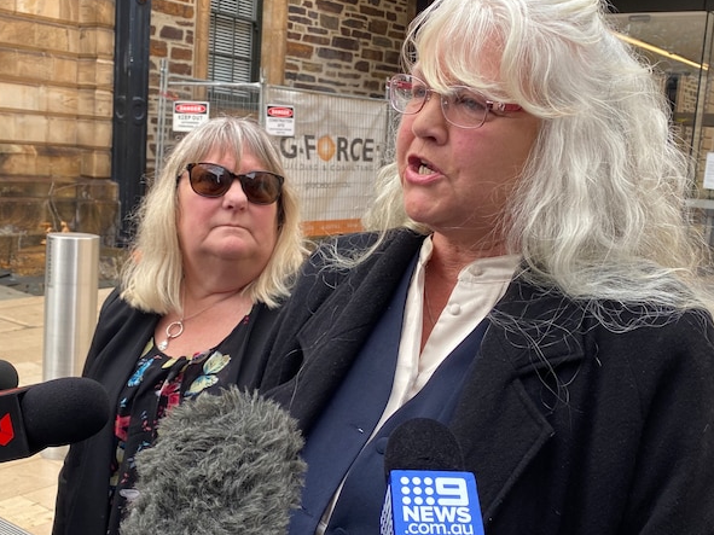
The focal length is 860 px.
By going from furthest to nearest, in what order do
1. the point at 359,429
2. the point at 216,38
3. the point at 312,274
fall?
the point at 216,38 → the point at 312,274 → the point at 359,429

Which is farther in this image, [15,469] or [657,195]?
[15,469]

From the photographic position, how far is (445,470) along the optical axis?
1.20 meters

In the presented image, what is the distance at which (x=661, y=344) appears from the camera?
59.6 inches

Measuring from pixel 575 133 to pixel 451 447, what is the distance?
75 cm

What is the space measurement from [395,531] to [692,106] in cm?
1331

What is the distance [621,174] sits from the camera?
1.72 meters

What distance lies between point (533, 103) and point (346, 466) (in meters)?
0.78

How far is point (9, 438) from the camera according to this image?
1.40 metres

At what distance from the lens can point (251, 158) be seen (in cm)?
281

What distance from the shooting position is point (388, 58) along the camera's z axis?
16795 millimetres

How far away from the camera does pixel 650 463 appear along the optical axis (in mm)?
1473

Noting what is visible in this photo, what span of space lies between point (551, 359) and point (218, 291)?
1479 millimetres

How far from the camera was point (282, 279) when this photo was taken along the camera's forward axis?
275cm

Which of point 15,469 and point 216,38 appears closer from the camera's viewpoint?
point 15,469

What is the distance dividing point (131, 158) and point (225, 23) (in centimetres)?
368

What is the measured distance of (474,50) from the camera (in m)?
1.68

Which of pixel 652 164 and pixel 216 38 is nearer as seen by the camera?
pixel 652 164

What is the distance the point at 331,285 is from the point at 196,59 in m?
11.3

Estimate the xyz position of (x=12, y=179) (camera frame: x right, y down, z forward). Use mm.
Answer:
(-4137, -1061, 10084)

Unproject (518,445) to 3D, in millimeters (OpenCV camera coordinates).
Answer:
(276, 304, 1481)

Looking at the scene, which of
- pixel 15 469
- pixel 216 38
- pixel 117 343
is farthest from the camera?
pixel 216 38

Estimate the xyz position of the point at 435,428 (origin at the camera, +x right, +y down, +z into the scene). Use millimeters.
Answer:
(116, 239, 1280)
